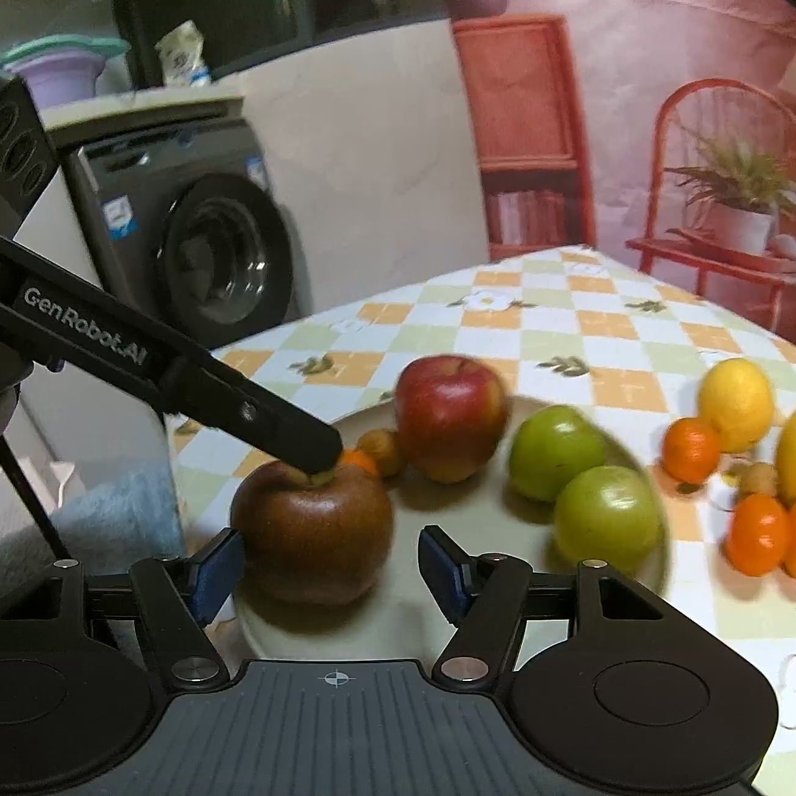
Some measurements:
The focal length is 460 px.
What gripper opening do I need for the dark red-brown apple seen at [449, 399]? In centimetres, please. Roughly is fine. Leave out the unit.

5

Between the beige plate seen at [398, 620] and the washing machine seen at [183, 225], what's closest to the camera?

beige plate

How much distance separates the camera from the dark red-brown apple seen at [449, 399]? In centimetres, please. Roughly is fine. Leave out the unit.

20

